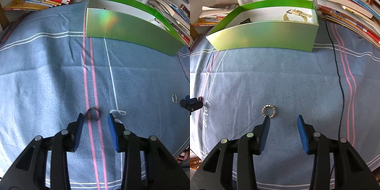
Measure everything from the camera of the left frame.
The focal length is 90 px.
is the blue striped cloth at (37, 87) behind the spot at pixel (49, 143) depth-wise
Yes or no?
Yes

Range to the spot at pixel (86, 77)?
14.5 cm or so.

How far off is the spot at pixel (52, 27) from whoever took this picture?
The spot at pixel (52, 27) sits about 16.7 cm away.

